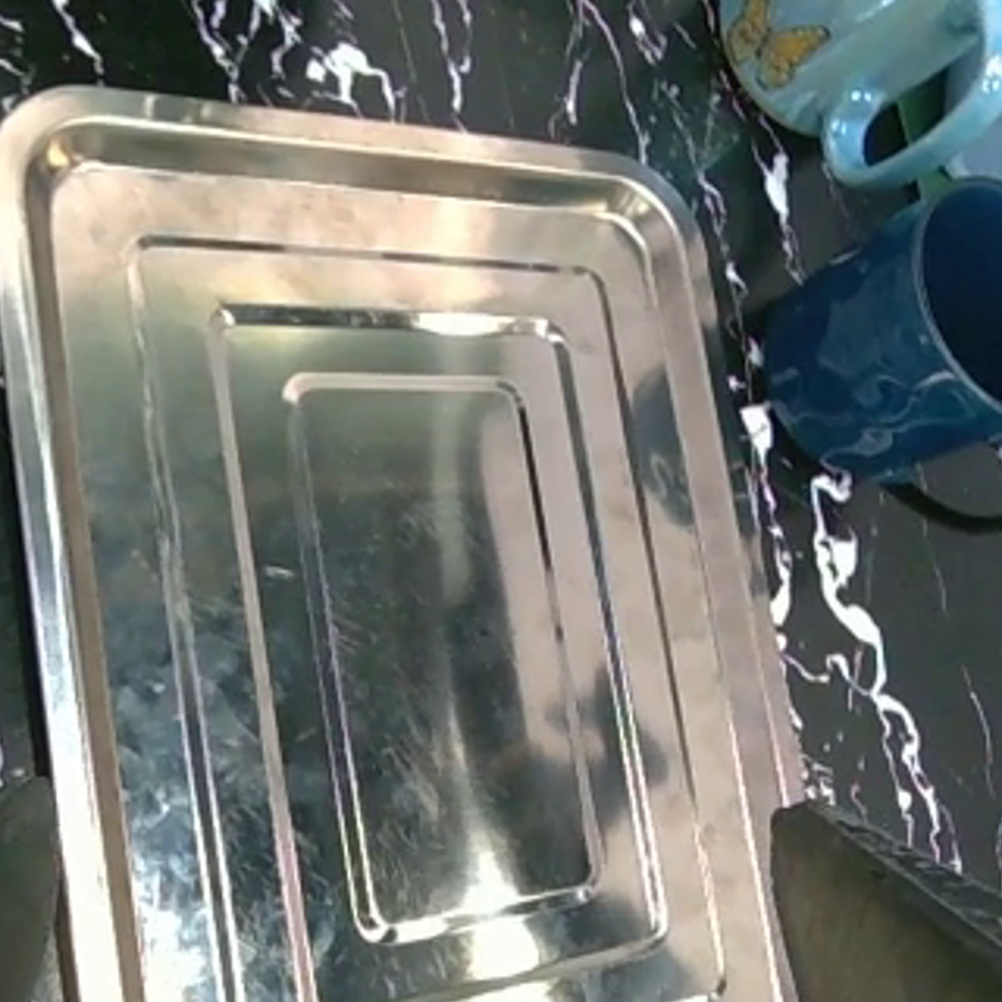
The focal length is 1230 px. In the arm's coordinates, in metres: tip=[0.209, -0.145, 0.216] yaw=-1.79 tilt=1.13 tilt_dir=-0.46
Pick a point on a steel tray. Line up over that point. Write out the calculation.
Steel tray: pixel (414, 699)
Spot straight below the gripper: (88, 867)
Error right in the picture ≈ 0.098 m
Error up in the picture ≈ 0.055 m
Picture right, in the arm's axes = (cos(yaw), sin(yaw)) = (cos(-1.79), sin(-1.79)) = (-0.217, -0.976)
Picture up, in the arm's axes = (-sin(yaw), cos(yaw)) = (0.976, -0.217)
Move = error right × picture right + error up × picture up = 0.098 × (-0.217, -0.976) + 0.055 × (0.976, -0.217) = (0.032, -0.108) m
Goal = tip + move = (0.209, -0.145) + (0.032, -0.108) = (0.241, -0.253) m
Distance to move = √(0.032² + (-0.108)²) = 0.113 m
Already lined up (within 0.02 m)? 0.113 ≥ 0.02, so no
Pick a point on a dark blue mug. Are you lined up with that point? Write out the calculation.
Dark blue mug: pixel (922, 377)
Spot straight below the gripper: (88, 867)
Error right in the picture ≈ 0.253 m
Error up in the picture ≈ 0.167 m
Picture right, in the arm's axes = (cos(yaw), sin(yaw)) = (cos(-1.79), sin(-1.79)) = (-0.217, -0.976)
Picture up, in the arm's axes = (-sin(yaw), cos(yaw)) = (0.976, -0.217)
Move = error right × picture right + error up × picture up = 0.253 × (-0.217, -0.976) + 0.167 × (0.976, -0.217) = (0.108, -0.283) m
Goal = tip + move = (0.209, -0.145) + (0.108, -0.283) = (0.317, -0.428) m
Distance to move = √(0.108² + (-0.283)²) = 0.303 m
Lined up (within 0.02 m)? 0.303 ≥ 0.02, so no
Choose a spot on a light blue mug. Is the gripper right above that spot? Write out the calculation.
Light blue mug: pixel (853, 1)
Spot straight below the gripper: (88, 867)
Error right in the picture ≈ 0.240 m
Error up in the picture ≈ 0.315 m
Picture right, in the arm's axes = (cos(yaw), sin(yaw)) = (cos(-1.79), sin(-1.79)) = (-0.217, -0.976)
Picture up, in the arm's axes = (-sin(yaw), cos(yaw)) = (0.976, -0.217)
Move = error right × picture right + error up × picture up = 0.240 × (-0.217, -0.976) + 0.315 × (0.976, -0.217) = (0.255, -0.303) m
Goal = tip + move = (0.209, -0.145) + (0.255, -0.303) = (0.464, -0.448) m
Distance to move = √(0.255² + (-0.303)²) = 0.396 m
Lined up (within 0.02 m)? 0.396 ≥ 0.02, so no
